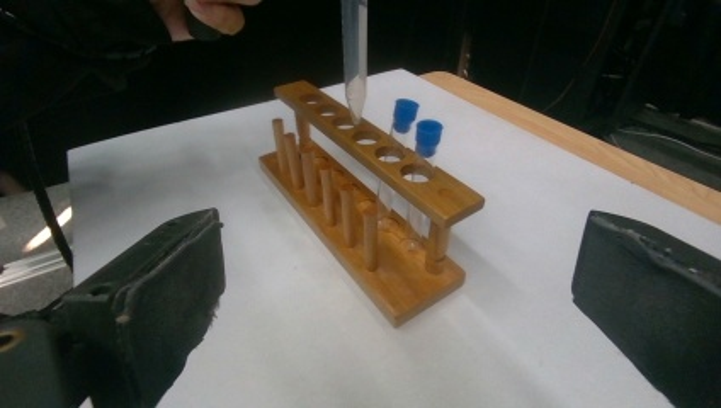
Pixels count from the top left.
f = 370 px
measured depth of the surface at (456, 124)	485 mm
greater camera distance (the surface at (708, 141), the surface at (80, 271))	the surface at (708, 141)
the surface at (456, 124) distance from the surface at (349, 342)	336 mm
